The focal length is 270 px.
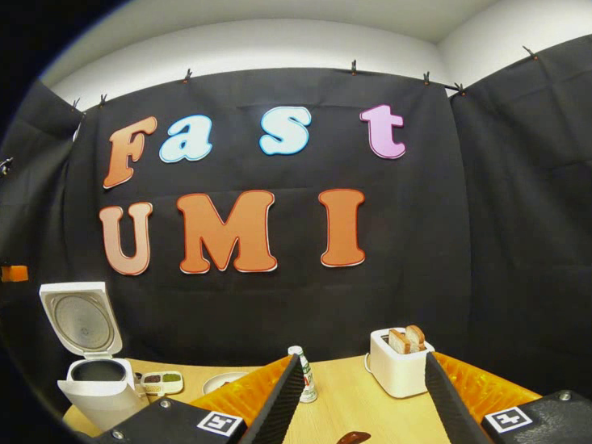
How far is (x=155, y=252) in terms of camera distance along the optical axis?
2.957 ft

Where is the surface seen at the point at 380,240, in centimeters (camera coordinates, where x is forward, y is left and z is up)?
(92.3, -31.2, -7.9)

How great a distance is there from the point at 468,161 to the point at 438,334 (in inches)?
34.77

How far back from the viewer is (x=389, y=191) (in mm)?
943

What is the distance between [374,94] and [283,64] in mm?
617

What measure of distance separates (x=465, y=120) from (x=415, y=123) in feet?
0.843

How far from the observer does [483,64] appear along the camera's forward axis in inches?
43.95

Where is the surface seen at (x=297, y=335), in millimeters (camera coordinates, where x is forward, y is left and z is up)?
(884, 13, -472)

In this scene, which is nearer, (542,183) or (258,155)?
(542,183)

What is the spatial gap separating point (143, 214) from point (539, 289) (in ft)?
4.854

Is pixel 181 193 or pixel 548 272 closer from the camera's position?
pixel 548 272

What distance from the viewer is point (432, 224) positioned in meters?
0.927

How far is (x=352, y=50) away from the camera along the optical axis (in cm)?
142.6

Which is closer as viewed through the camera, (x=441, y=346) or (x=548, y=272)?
(x=548, y=272)

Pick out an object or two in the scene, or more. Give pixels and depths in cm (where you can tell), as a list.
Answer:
- small bottle (309, 383)
- white toaster (399, 370): 47.3 cm
- condiment tray (162, 383)
- white rice cooker (98, 393)

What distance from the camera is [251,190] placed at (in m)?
0.928

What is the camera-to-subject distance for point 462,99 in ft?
3.076

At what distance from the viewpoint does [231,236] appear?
0.910 metres
